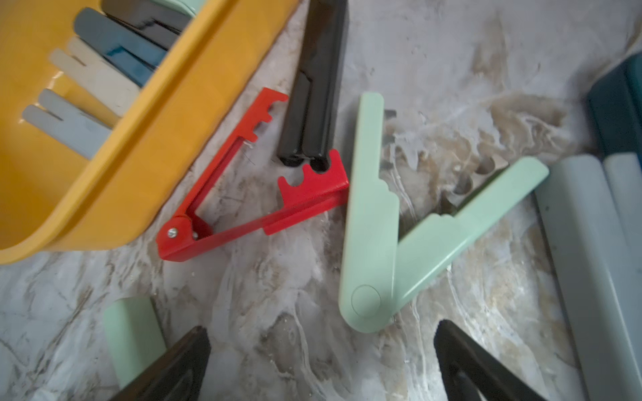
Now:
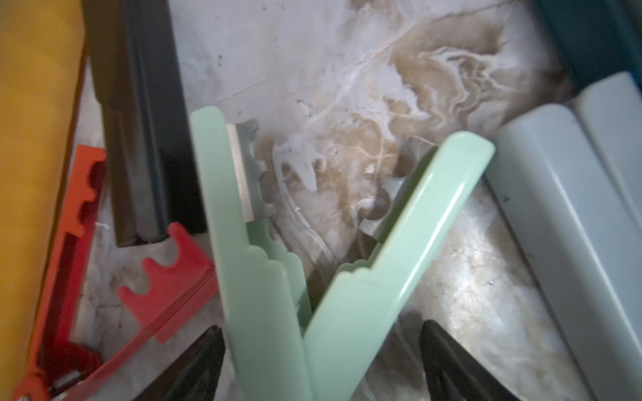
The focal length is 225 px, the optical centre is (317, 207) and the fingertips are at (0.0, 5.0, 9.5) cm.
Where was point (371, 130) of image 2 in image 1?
[464, 145]
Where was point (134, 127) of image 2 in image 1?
[320, 91]
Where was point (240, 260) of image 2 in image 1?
[370, 185]
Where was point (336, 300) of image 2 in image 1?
[426, 228]
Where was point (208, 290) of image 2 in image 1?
[322, 206]
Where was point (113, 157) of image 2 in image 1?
[295, 102]
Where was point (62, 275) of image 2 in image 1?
[221, 163]
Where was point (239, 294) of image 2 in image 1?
[366, 204]
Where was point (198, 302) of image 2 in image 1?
[311, 212]
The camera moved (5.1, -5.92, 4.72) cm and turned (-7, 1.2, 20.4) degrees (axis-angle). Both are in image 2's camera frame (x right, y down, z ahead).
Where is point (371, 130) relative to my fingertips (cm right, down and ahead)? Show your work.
In image 1: (464, 145)
Lens distortion: small
With the camera's turn undone = (464, 145) rotated by (7, -1.2, -20.4) degrees = (429, 66)
Disparity in y = 66 - 130 = -64 px
Pixels from centre = 66 - 207 = -141 px
Depth = (focal length * move down - pixels from centre * move ahead) / disparity = (225 * (-5.92) - (-141) * 4.72) / (-64) = (-1332 - (-665.52)) / (-64) = -666.48 / (-64) = 10.4 cm
Right of the camera ~ 2.5 cm
Down from the camera ~ -3.4 cm
From the fingertips = (right, down, depth) - fingertips = (2.5, -3.4, 10.4) - (0.0, 5.0, 9.5) = (2.5, -8.4, 0.9) cm
Is that point where the fingertips would close? no
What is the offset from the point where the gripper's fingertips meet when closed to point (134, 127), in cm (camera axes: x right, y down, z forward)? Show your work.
In image 1: (320, 91)
Lens distortion: small
With the camera's turn undone = (320, 91) rotated by (7, -1.2, -20.4) degrees = (267, 62)
Disparity in x = 267 - 134 = 133 px
Pixels from centre = 267 - 317 = -50 px
Depth = (focal length * move right - pixels from centre * move ahead) / disparity = (225 * 5.1 - (-50) * 4.72) / 133 = (1147.5 - (-236)) / 133 = 1383.5 / 133 = 10.4 cm
Right of the camera ~ -8.4 cm
Down from the camera ~ -3.5 cm
From the fingertips = (right, down, depth) - fingertips = (-8.4, -3.5, 10.4) - (0.0, 5.0, 9.5) = (-8.4, -8.5, 0.9) cm
Is that point where the fingertips would close? no
